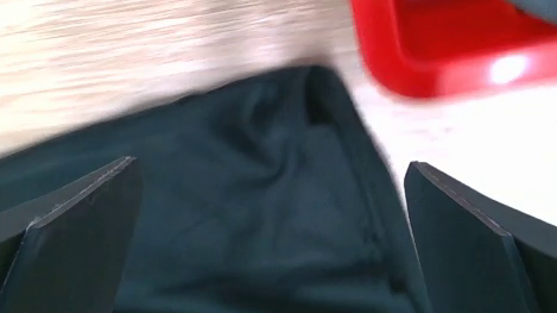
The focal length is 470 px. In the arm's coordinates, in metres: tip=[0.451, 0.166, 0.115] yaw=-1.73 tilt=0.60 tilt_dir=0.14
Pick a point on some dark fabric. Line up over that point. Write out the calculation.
Dark fabric: pixel (272, 286)
Spot straight below the gripper: (307, 95)
Error right in the image ≈ -0.018 m
Error up in the image ≈ -0.121 m
Image right, in the arm's axes = (cos(yaw), sin(yaw)) = (cos(-1.73), sin(-1.73)) = (-0.159, -0.987)
Image up, in the arm's axes = (-sin(yaw), cos(yaw)) = (0.987, -0.159)
Move = error right × image right + error up × image up = -0.018 × (-0.159, -0.987) + (-0.121) × (0.987, -0.159) = (-0.117, 0.037) m
New position = tip + move = (0.451, 0.166) + (-0.117, 0.037) = (0.334, 0.203) m
Length of the move = √((-0.117)² + 0.037²) = 0.123 m
Lined up to begin with (within 0.02 m)? 0.123 ≥ 0.02, so no
